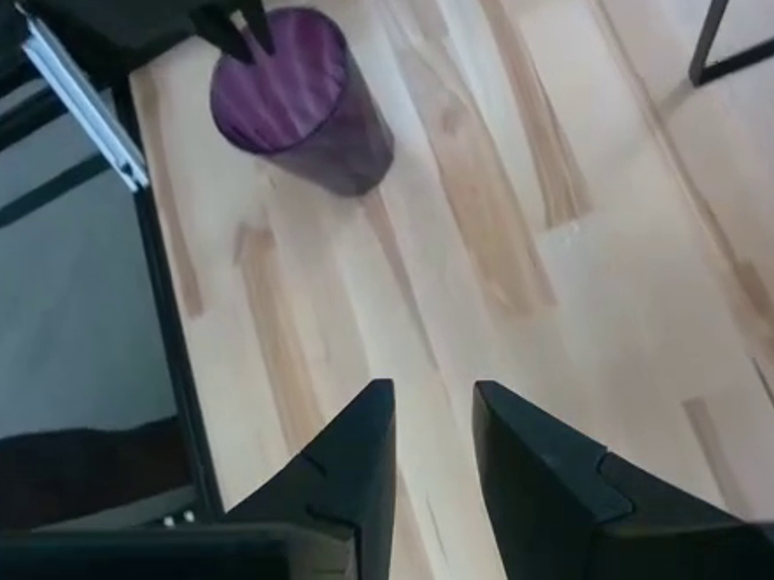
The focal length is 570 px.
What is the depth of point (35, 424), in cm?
159.9
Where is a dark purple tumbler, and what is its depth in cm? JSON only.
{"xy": [293, 107], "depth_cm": 35.3}
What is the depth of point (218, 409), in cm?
43.3
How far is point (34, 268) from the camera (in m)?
1.703
